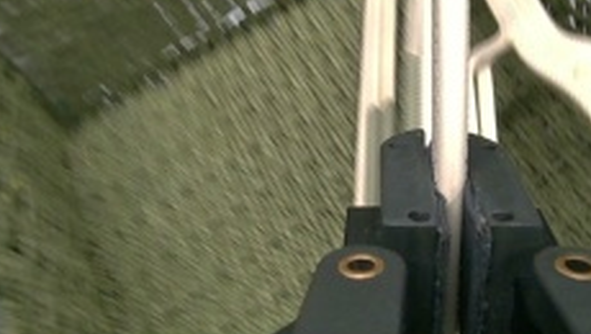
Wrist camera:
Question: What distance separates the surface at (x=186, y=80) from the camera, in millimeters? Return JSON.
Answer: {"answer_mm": 327}

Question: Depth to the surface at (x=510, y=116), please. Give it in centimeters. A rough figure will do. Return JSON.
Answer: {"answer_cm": 25}

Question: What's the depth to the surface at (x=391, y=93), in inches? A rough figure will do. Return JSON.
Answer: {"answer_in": 11}

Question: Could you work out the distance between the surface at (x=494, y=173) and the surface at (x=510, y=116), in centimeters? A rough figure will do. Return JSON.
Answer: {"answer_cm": 18}

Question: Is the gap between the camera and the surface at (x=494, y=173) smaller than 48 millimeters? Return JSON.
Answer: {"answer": false}

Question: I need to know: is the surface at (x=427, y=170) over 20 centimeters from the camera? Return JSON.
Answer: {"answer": false}

